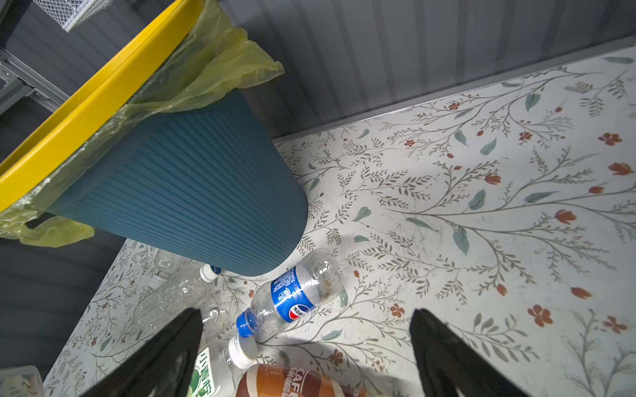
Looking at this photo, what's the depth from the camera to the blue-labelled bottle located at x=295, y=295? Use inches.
11 in.

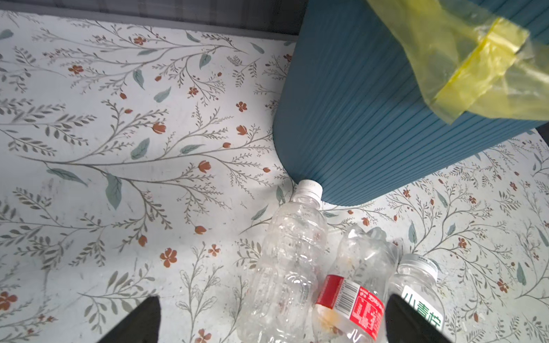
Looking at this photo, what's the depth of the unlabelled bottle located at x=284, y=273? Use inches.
8 in.

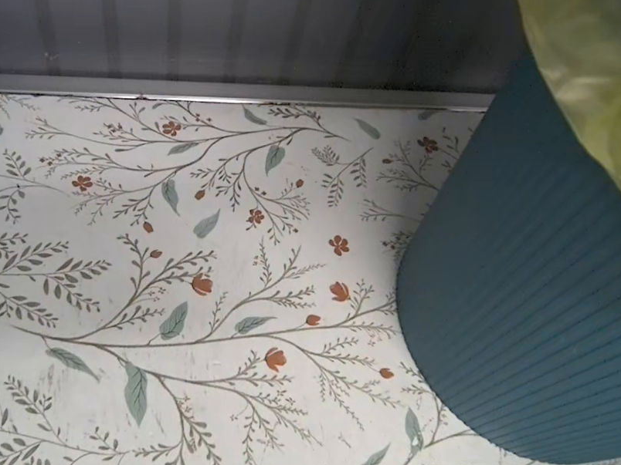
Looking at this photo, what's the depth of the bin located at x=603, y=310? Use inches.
10 in.

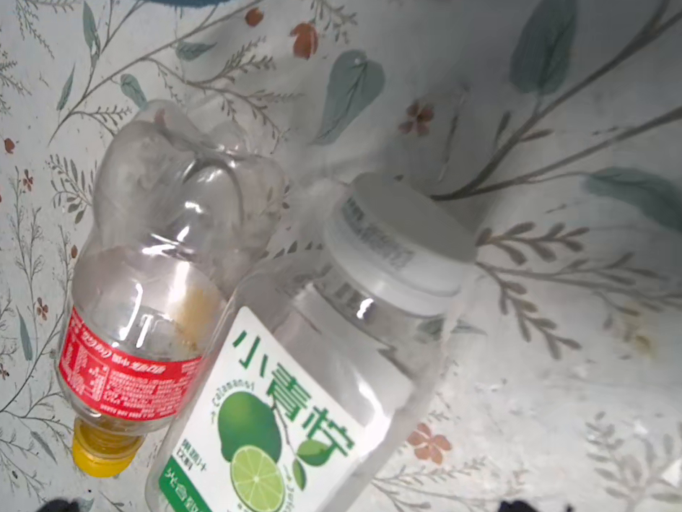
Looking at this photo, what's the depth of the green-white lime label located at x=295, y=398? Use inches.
6 in.

